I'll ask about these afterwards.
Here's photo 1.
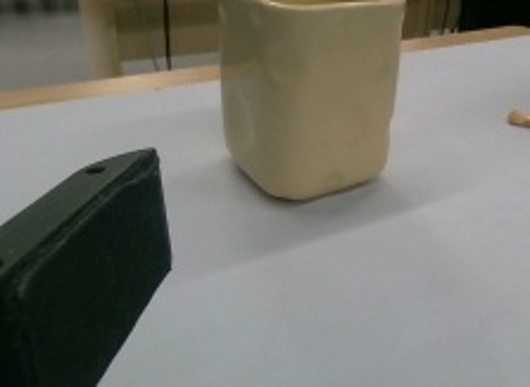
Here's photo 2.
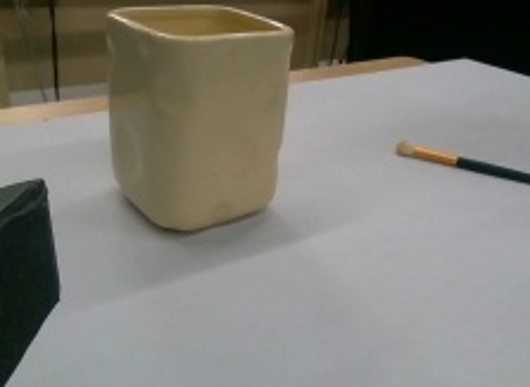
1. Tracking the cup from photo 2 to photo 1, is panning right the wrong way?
no
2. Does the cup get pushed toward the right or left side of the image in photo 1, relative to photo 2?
right
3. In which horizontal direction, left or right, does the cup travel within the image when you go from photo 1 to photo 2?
left
